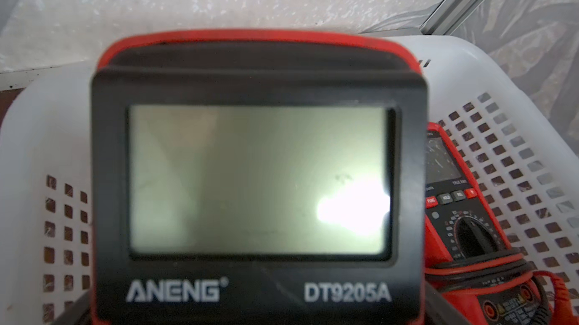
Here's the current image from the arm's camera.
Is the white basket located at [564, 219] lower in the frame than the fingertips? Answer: No.
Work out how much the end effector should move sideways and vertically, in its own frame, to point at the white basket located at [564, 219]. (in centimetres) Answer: 22.7cm right; 6.3cm down.
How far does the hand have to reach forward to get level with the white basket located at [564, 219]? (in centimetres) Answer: 9.6cm.
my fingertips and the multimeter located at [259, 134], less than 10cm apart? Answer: Yes.
